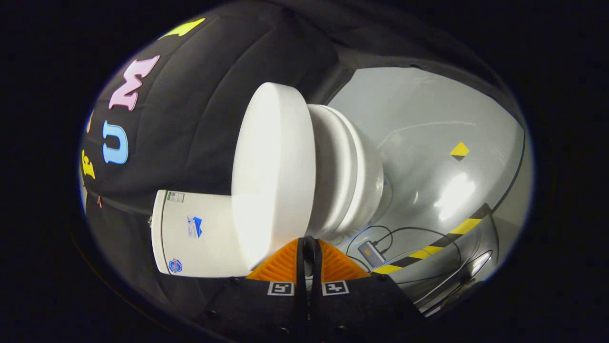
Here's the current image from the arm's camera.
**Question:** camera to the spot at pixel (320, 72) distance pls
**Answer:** It's 69.7 cm away.

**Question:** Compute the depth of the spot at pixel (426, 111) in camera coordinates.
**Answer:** Maybe 40.3 cm.

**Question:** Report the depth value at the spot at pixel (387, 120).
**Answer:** The depth is 52.1 cm.

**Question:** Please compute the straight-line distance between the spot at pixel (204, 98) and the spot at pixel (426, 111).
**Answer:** That's roughly 94.4 cm.

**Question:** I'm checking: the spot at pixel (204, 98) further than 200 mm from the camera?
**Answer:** yes

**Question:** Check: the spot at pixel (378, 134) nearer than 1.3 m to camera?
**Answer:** yes

